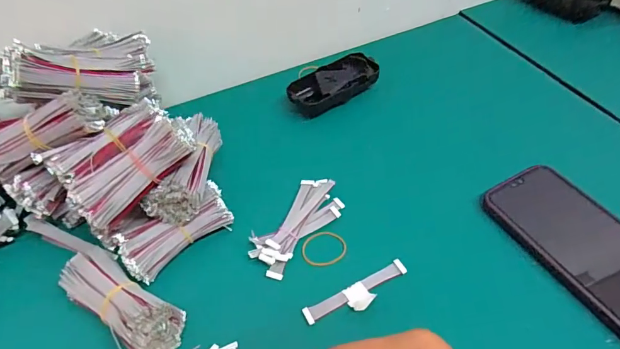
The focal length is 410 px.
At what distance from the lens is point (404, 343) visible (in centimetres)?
19.3

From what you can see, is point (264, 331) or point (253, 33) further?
point (253, 33)

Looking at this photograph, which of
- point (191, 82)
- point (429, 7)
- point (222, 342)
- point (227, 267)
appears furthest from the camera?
point (429, 7)

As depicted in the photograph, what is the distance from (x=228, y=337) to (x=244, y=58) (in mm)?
355

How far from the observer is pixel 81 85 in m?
0.334

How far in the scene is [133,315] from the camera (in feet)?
0.948

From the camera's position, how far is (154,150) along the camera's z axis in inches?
12.44

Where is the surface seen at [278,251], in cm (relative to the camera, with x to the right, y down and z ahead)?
(-2.6, 6.5, 34.5)

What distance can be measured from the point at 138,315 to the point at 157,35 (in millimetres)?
335

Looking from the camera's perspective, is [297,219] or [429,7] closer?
[297,219]

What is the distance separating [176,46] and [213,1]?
7.8cm

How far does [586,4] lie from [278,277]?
565mm

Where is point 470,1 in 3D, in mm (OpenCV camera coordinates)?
(242, -260, 614)

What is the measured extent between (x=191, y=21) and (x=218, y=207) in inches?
10.59

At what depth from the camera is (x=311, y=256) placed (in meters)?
0.351

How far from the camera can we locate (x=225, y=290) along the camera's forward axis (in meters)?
0.337

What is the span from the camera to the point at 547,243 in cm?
53.0

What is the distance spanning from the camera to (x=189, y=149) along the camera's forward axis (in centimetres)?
31.9

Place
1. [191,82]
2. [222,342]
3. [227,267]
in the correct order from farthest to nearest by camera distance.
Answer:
[191,82], [227,267], [222,342]

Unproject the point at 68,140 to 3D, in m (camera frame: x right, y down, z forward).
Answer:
(-0.196, -0.028, 0.331)

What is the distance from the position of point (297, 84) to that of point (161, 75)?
163 mm

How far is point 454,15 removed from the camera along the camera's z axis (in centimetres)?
60.6
